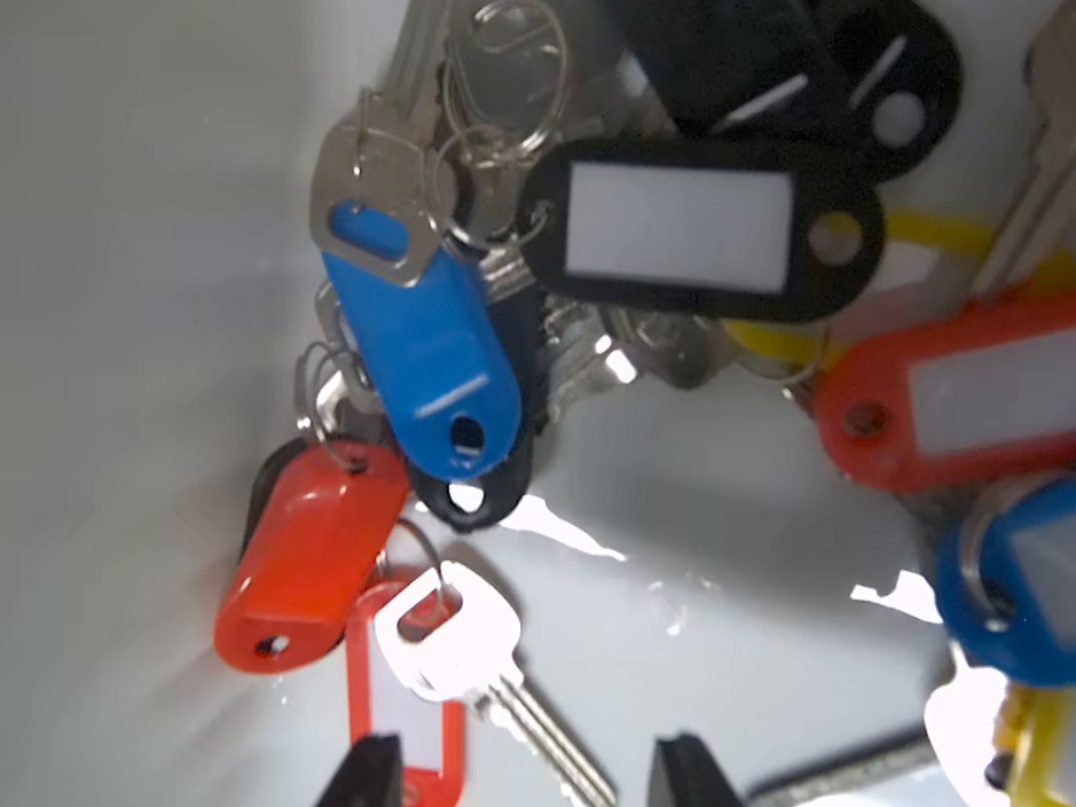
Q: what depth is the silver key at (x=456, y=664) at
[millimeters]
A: around 138 millimetres
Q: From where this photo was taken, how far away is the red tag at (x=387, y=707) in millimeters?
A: around 145 millimetres
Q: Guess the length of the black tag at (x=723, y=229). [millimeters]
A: around 47 millimetres
